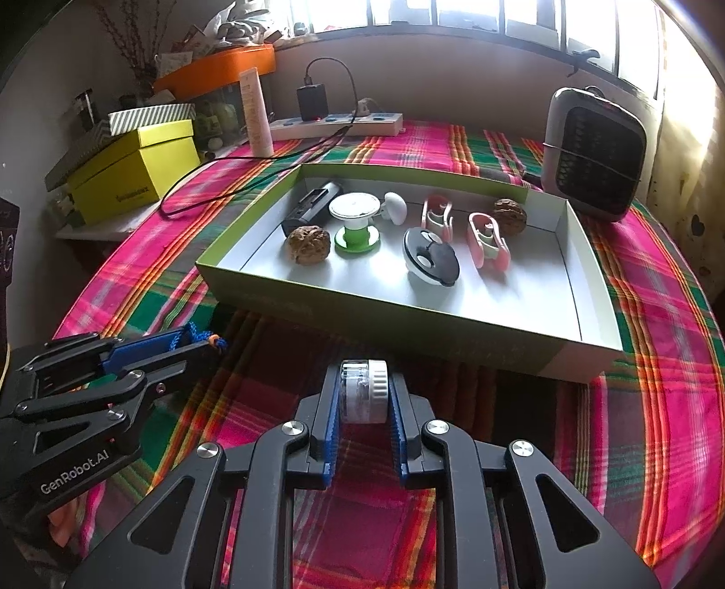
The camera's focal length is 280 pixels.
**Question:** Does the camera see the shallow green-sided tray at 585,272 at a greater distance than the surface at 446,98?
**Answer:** No

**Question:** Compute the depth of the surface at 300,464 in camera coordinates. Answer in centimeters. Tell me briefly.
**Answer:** In camera coordinates, the surface at 300,464 has a depth of 6.6 centimeters.

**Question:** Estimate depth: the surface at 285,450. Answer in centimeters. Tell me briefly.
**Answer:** The surface at 285,450 lies at roughly 6.8 centimeters from the camera.

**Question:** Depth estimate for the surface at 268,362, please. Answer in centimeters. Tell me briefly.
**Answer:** The surface at 268,362 sits 14.5 centimeters from the camera.

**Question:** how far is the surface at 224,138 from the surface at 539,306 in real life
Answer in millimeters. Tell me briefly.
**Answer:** The distance from the surface at 539,306 to the surface at 224,138 is 631 millimeters.

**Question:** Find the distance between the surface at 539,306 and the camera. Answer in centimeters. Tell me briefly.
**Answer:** Measured from the camera, the surface at 539,306 is 15.2 centimeters away.

